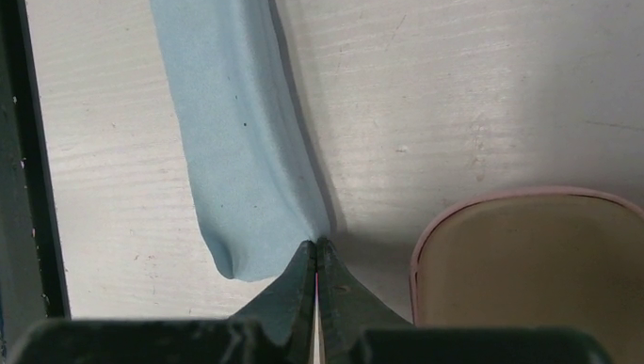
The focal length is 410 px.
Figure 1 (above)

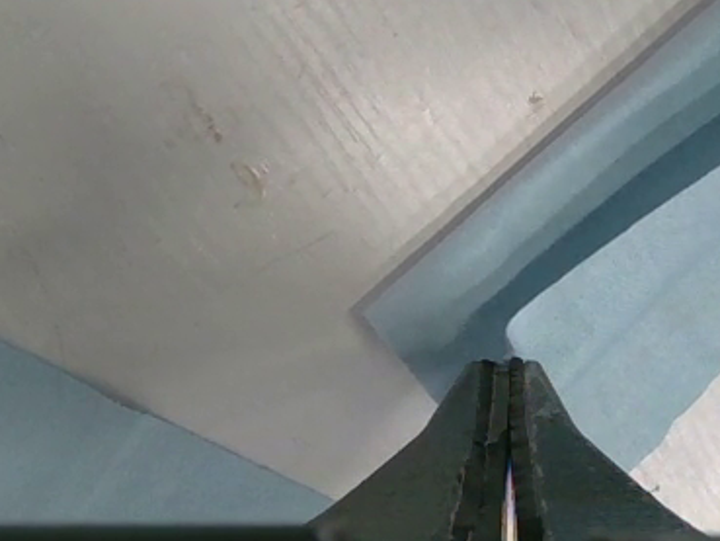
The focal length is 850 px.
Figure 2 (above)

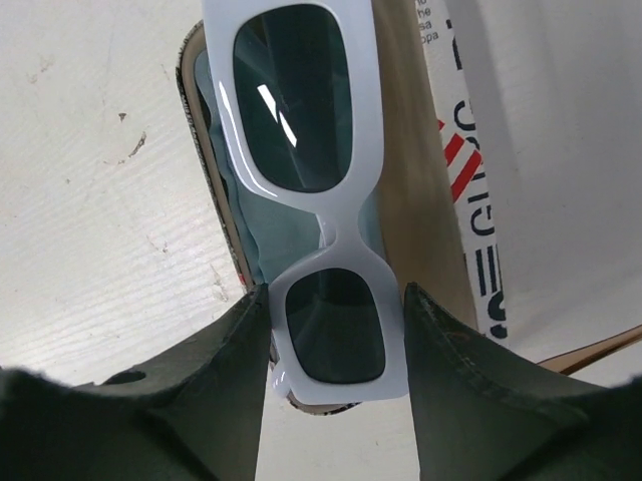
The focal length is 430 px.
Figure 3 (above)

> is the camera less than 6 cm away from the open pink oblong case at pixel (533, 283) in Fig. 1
no
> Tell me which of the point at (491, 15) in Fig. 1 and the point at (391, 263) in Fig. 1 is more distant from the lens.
the point at (391, 263) in Fig. 1
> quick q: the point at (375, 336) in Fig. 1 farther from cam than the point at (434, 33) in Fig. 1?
no
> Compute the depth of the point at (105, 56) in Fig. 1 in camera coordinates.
20.0 cm
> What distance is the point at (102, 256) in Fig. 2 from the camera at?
15.4 cm
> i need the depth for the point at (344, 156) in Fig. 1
14.6 cm
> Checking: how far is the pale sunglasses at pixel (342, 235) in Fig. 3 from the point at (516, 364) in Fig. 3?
6.1 cm
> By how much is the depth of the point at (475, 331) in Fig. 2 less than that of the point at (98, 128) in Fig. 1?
4.3 cm
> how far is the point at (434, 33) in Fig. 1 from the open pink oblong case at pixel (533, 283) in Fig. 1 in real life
7.8 cm
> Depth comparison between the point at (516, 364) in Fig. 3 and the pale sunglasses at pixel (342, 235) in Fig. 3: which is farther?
the pale sunglasses at pixel (342, 235) in Fig. 3
